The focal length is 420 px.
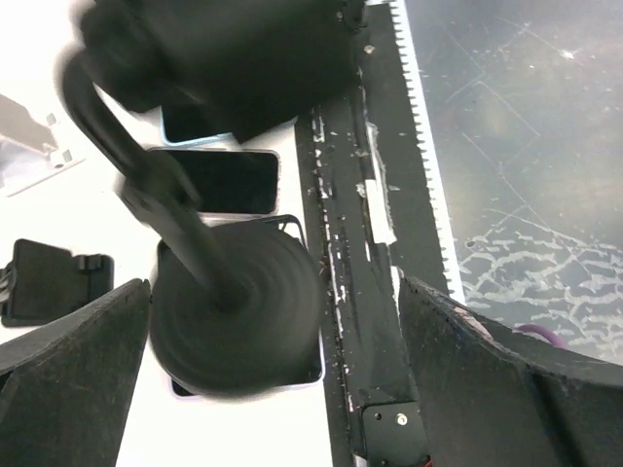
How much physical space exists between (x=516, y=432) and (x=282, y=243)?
0.663 feet

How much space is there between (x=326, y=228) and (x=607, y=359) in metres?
0.295

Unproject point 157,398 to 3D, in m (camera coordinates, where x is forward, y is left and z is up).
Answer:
(0.398, 0.151, -0.161)

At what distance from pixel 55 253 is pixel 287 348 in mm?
261

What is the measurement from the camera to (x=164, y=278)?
26.4 centimetres

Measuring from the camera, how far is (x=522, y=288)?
432 millimetres

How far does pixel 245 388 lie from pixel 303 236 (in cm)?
21.9

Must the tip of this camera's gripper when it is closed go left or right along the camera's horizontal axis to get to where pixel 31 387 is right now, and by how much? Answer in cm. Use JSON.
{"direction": "left", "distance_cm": 3.8}

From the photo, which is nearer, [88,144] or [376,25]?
[88,144]

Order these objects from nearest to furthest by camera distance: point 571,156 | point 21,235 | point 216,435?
point 216,435
point 21,235
point 571,156

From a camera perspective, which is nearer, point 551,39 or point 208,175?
point 208,175

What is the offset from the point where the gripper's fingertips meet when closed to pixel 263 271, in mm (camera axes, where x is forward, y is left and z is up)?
(112, 17, -5)

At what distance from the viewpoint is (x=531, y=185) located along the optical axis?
1.501 feet

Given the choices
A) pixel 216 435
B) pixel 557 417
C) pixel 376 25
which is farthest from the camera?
pixel 376 25

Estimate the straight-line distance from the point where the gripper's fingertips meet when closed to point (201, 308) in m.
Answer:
0.118

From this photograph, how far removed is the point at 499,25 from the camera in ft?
1.648

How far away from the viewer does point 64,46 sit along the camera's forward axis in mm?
484

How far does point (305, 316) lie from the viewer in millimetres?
245

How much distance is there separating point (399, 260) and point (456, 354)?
13.18 inches

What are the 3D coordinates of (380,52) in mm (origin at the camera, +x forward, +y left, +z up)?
(490, -78, 209)

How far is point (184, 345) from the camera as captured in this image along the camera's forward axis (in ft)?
0.795

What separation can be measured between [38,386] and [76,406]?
1.7cm

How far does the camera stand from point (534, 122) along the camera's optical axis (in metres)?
0.475

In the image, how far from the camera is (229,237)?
27.6 centimetres

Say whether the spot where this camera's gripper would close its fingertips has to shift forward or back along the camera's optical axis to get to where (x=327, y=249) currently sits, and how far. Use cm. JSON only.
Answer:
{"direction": "forward", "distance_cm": 28.9}

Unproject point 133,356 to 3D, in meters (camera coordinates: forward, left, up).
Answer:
(0.126, 0.055, -0.038)

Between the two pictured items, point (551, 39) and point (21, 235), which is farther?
point (551, 39)
